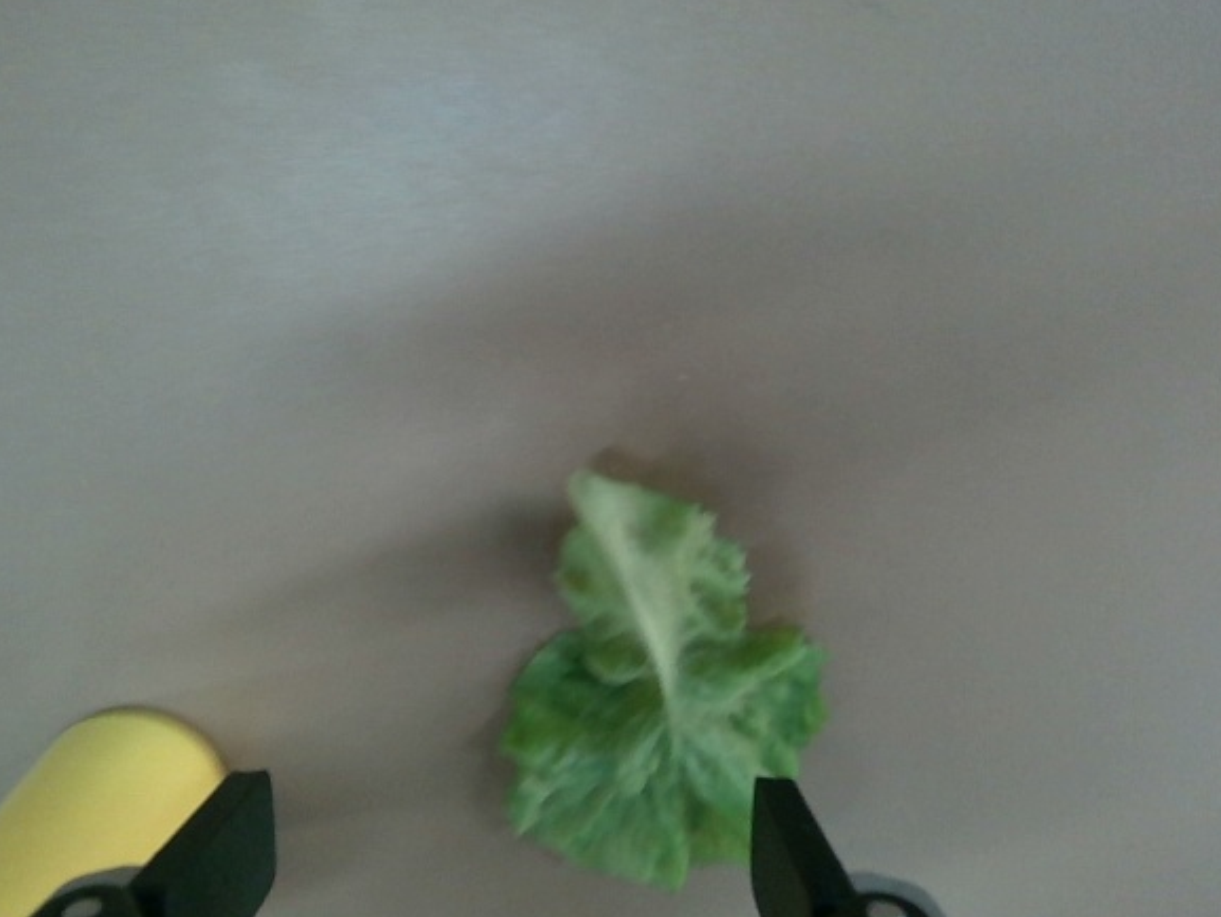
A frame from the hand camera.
- Looking at the leaf at column 660, row 694, how wide is it?
- 107 millimeters.
- Quick one: depth of the leaf at column 660, row 694?
- 276 millimeters.
